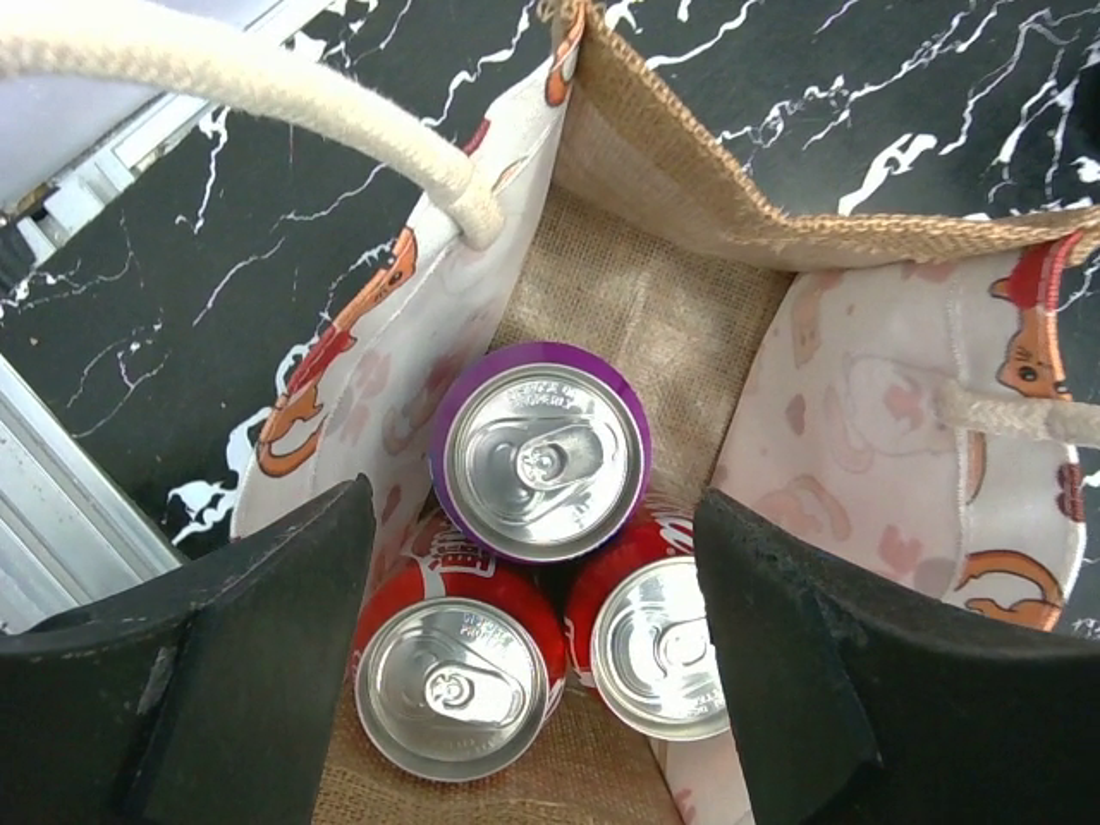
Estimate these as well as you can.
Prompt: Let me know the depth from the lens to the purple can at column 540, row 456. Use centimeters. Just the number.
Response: 17.9

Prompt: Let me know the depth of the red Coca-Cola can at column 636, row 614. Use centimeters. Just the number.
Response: 18.4

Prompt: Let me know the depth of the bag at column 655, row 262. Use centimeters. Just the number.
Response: 28.4

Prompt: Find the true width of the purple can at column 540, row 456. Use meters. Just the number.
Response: 0.059

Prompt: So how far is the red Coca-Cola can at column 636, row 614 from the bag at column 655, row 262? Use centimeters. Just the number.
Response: 15.7

